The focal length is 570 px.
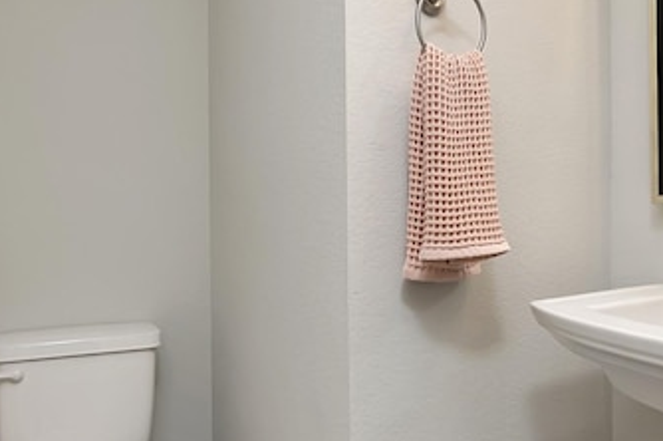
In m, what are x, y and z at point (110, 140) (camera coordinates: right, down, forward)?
(-0.66, -0.24, 1.76)

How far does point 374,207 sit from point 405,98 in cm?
21

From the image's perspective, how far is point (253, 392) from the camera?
146 cm

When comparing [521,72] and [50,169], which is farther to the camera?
[50,169]

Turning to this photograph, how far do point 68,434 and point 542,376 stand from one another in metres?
1.20

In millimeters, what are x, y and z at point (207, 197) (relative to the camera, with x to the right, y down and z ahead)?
(-395, -73, 1868)

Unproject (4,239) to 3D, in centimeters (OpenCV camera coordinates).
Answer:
(-91, 5, 166)

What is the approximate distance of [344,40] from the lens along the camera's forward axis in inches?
38.4

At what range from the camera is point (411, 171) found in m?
1.00

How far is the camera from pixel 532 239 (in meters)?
1.17

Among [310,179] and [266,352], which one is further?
[266,352]

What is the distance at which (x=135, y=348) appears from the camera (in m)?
1.60

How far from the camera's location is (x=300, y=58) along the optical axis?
1.14m

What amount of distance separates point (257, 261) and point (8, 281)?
758 millimetres

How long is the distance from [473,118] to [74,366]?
121 centimetres

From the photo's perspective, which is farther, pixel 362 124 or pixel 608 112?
pixel 608 112

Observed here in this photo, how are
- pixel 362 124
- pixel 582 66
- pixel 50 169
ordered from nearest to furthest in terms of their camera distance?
pixel 362 124
pixel 582 66
pixel 50 169

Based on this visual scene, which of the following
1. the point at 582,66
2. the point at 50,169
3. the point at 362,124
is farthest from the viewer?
the point at 50,169

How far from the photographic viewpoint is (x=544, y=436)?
119 cm

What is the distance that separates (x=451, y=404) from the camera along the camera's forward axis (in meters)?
1.08

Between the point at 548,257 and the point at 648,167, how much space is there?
29cm

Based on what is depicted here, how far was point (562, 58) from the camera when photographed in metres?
1.21

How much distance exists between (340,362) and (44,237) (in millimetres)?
1095
